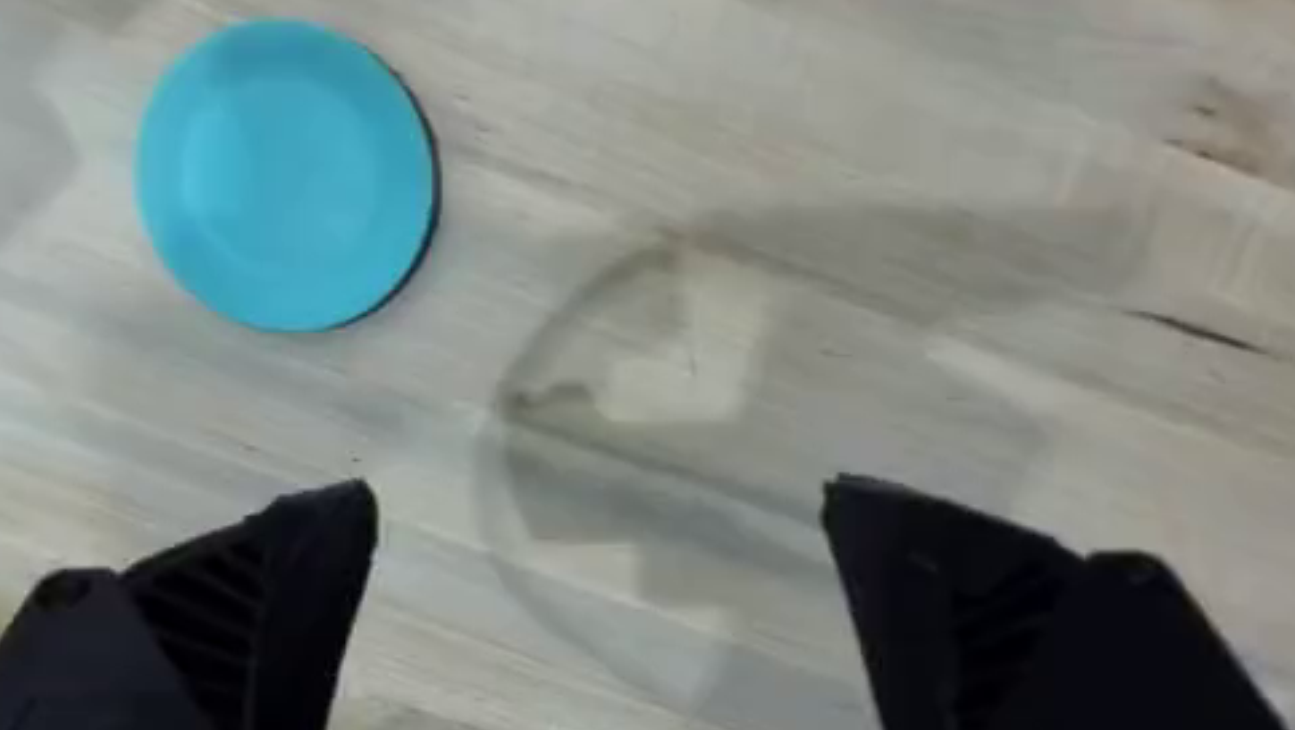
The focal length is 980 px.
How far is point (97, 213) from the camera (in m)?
0.39
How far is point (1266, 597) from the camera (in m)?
0.39
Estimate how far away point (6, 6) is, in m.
0.37
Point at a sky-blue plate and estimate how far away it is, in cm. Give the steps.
Position in the image: (288, 173)
Edge pixels: (286, 22), (286, 328)
Span in pixels = 328 - 22 = 306 px
Actual span ≈ 11.3 cm
Depth = focal length * actual span / span in pixels = 980 * 11.3 / 306 = 36.2 cm
